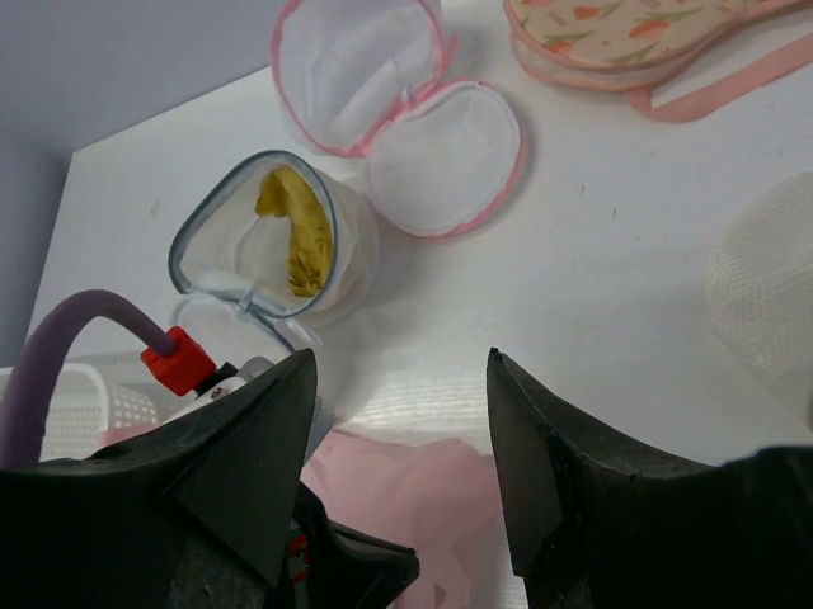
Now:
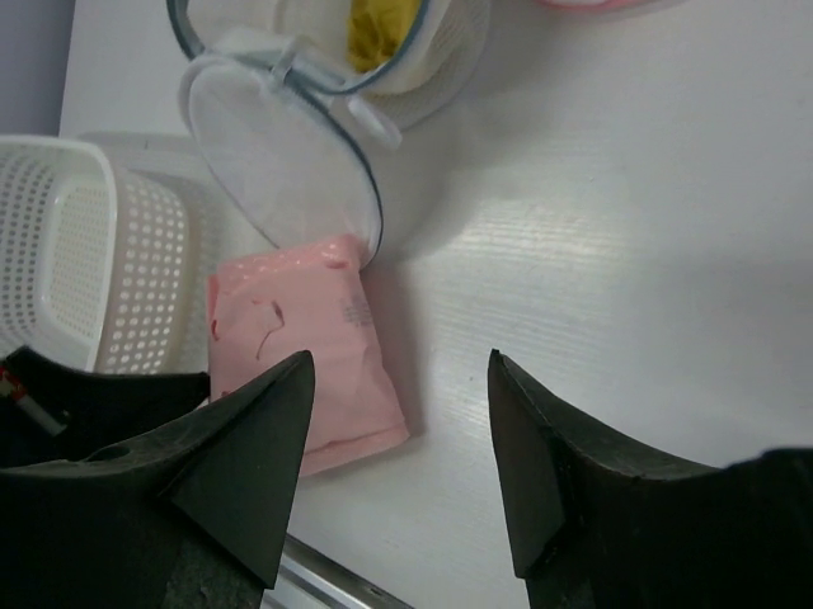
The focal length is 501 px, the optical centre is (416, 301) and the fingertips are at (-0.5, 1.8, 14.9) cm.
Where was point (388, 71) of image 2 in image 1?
[314, 302]
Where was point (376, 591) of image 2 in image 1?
out of view
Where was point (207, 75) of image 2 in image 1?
[193, 304]
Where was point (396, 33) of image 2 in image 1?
[319, 268]
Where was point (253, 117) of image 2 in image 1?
[226, 331]
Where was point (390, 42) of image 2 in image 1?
[315, 272]
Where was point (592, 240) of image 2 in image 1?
[468, 380]
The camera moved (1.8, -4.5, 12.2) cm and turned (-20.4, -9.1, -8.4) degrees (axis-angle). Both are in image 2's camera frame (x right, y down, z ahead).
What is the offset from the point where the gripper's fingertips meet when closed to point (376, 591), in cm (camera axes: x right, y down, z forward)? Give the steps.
In image 1: out of view, so can't triangulate
Estimated depth ≈ 34.3 cm
Right of the camera ≈ -2.8 cm
Down from the camera ≈ 20.1 cm
From the fingertips = (right, down, depth) - fingertips = (-2.8, 20.1, 34.3) - (-0.5, 1.8, 14.9) = (-2.3, 18.3, 19.4) cm
If I closed now, would that point be between the fingertips? no
